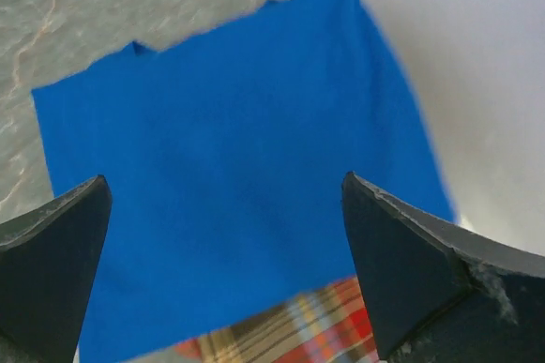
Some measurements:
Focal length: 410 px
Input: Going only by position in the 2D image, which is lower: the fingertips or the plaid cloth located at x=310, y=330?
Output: the plaid cloth located at x=310, y=330
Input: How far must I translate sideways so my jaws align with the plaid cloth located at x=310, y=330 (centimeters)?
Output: right by 6
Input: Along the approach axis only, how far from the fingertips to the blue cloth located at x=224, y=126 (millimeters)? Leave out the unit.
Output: 106
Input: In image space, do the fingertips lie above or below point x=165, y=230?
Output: above
